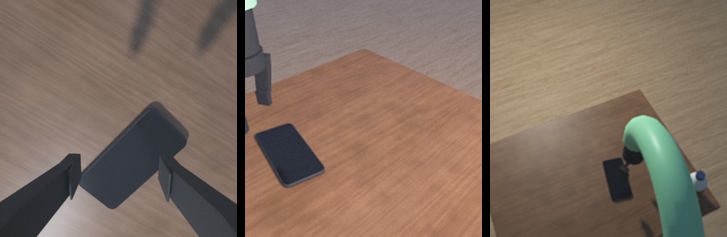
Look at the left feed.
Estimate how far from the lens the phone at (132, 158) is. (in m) 0.224 meters
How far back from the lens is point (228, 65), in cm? 20.3 centimeters
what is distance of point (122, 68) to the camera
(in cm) 20.2 centimeters
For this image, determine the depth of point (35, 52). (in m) 0.196 meters
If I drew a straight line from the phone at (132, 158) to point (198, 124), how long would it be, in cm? 10.6 centimeters
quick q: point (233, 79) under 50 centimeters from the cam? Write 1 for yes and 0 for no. 1
